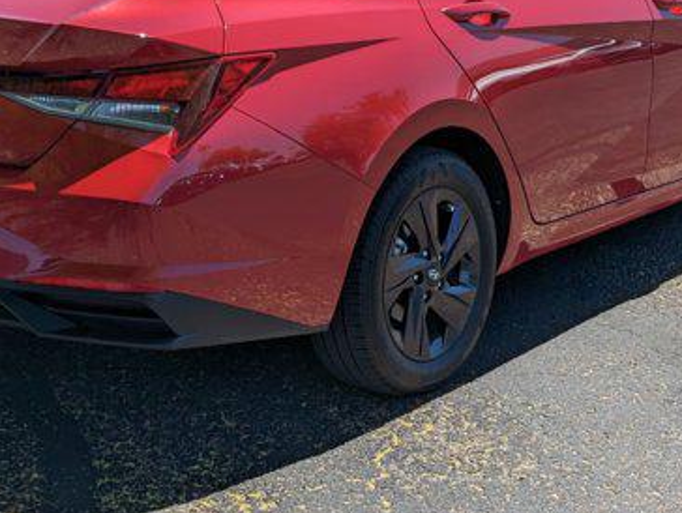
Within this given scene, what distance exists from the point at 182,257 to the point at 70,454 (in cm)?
71

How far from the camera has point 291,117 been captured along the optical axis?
334 centimetres

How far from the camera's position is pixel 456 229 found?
394cm

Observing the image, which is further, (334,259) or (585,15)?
(585,15)

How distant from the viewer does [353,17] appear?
357 cm

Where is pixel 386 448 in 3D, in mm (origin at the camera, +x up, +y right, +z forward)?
(-505, 120, 3659)

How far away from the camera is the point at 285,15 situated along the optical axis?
3408mm

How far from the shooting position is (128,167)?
10.3 feet

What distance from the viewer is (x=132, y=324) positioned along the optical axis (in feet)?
10.8

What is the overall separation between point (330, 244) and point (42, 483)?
36.8 inches

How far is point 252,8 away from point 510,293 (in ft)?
6.24

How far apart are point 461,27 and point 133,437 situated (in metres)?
1.46

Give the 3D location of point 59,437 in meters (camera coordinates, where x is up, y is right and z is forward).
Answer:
(-0.48, -0.75, 3.67)

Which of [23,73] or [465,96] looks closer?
[23,73]

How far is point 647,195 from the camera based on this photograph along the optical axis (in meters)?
4.80

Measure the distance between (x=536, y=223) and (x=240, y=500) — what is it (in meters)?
1.44

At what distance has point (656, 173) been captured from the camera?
480 cm

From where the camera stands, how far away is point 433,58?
3.74 m

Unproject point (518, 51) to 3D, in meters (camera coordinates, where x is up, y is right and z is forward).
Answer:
(0.61, 0.52, 4.04)

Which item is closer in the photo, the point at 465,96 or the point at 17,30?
the point at 17,30

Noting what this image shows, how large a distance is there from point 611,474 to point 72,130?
1.61m
